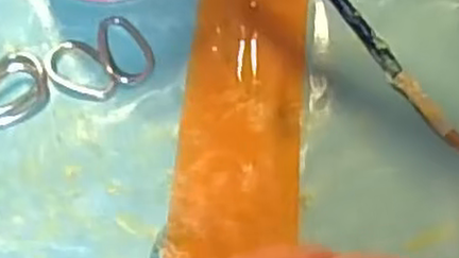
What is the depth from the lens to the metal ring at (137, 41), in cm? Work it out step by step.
Edge pixels: (125, 17), (125, 86)
True size parallel to the image plane: about 2.8 cm
Size in the image = 86 - 17 = 69 px
Focal length: about 740 px
Depth = focal length * true size / size in the image = 740 * 2.8 / 69 = 30.0 cm
